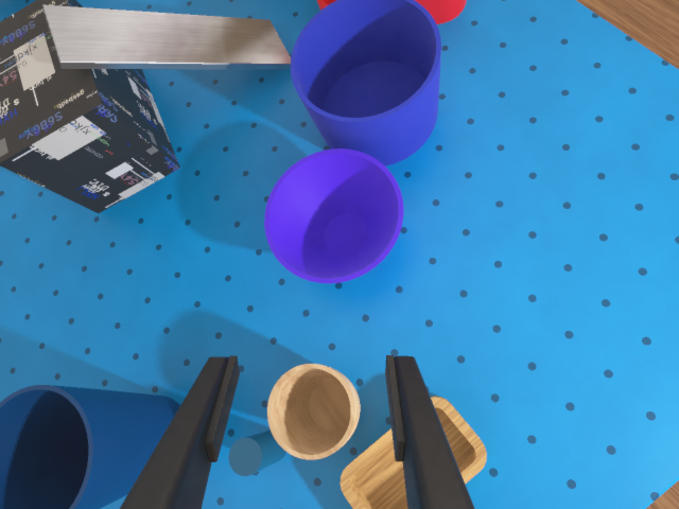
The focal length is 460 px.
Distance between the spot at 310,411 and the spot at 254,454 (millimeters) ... 50
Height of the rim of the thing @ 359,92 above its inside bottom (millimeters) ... 61
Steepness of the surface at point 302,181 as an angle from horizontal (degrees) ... 63
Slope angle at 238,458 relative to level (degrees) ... 0
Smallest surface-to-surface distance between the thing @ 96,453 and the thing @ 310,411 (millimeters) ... 70
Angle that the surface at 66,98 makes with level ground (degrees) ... 0
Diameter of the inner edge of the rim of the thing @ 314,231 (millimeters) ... 81
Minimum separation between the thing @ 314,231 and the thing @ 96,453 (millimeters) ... 116
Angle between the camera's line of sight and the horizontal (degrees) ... 70
